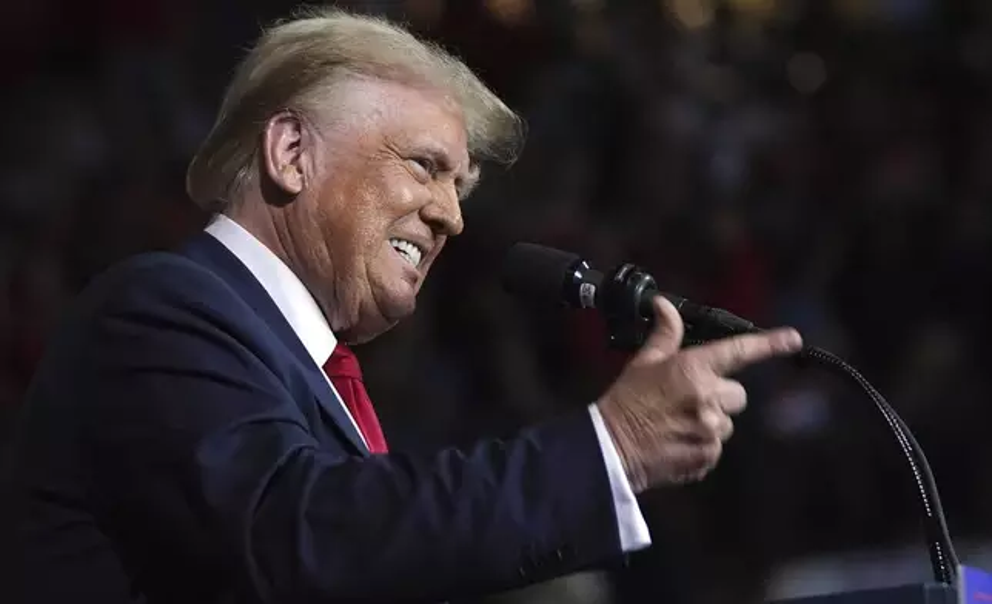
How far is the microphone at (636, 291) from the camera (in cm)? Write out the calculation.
Edges: (505, 256), (758, 328)
Actual size parallel to the image plane ≈ 18.7 cm
Apparent size = √((758 − 505)² + (328 − 256)²) = 263 px
Focal length ≈ 7270 px
Depth = focal length × actual size ÷ apparent size = 7270 × 18.7 ÷ 263 = 516.9 cm
